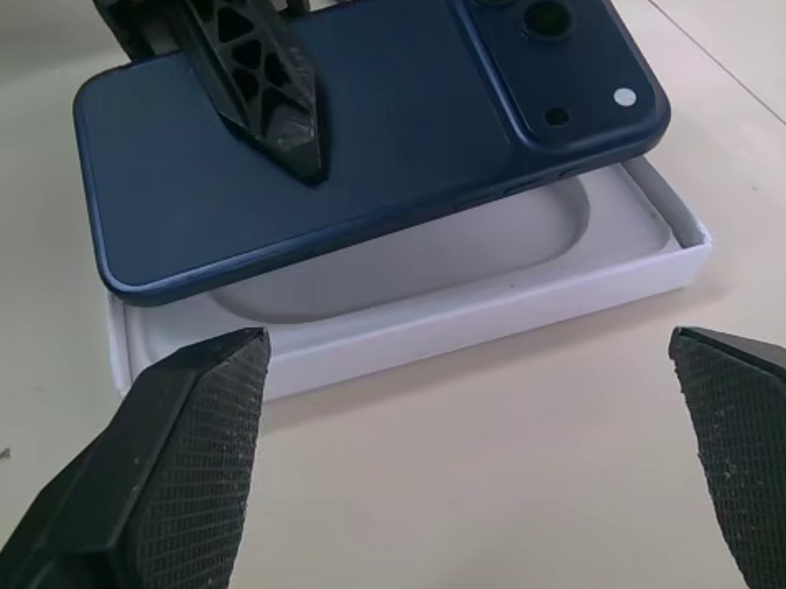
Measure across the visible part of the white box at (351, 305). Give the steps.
Physical size ≈ 19.1 cm
Opposite edges: (112, 368), (694, 216)
Size in the image = √((694 − 112)² + (368 − 216)²) = 602 px
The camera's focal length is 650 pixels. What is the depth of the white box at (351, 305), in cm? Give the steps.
Distance = focal length × physical size ÷ size in the image = 650 × 19.1 ÷ 602 = 20.6 cm
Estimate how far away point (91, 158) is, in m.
0.171
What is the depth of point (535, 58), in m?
0.182
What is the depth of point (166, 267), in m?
0.160
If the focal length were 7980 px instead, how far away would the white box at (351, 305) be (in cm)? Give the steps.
Distance = focal length × physical size ÷ size in the image = 7980 × 19.1 ÷ 602 = 253.2 cm
